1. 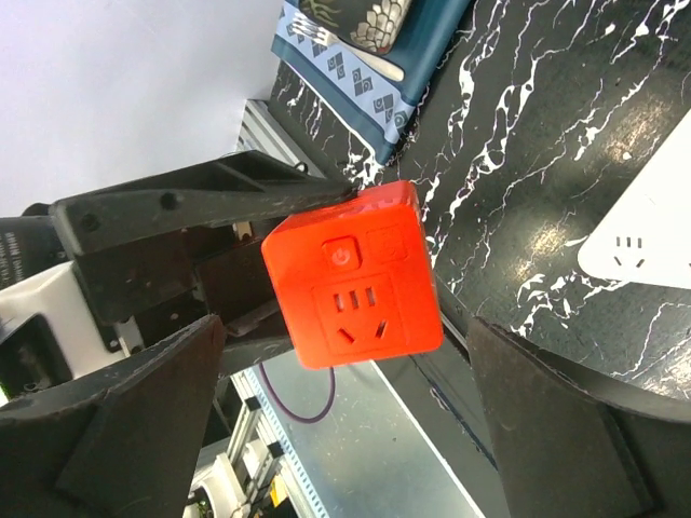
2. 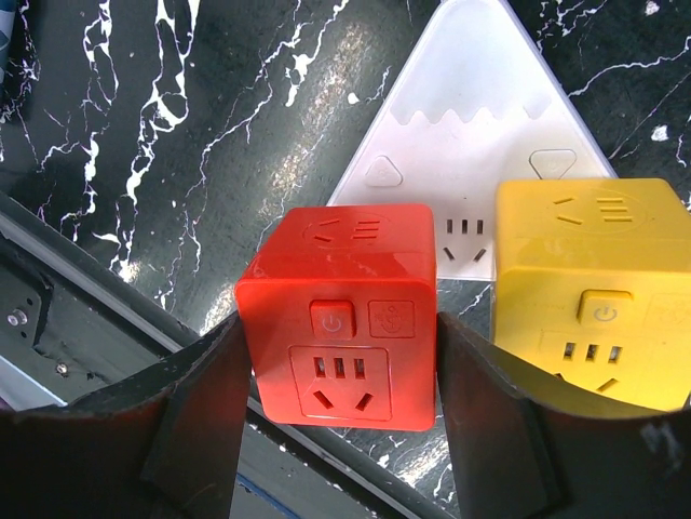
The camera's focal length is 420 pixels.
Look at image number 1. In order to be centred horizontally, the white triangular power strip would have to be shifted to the left.
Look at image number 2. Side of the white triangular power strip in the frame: right.
